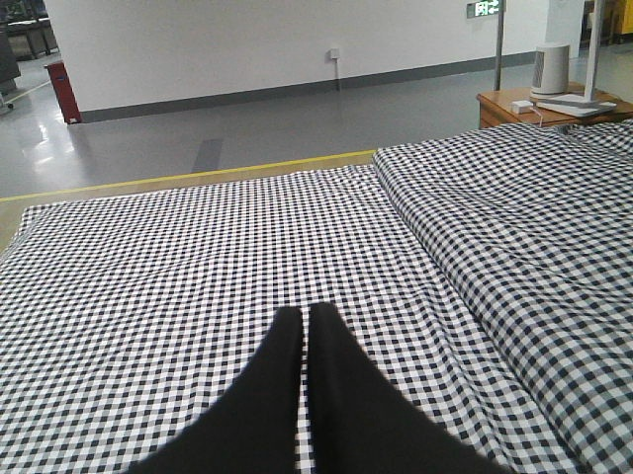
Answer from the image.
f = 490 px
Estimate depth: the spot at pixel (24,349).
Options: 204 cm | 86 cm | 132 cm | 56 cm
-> 86 cm
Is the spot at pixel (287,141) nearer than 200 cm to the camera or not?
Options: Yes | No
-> No
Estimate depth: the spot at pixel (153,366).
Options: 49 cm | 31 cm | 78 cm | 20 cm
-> 78 cm
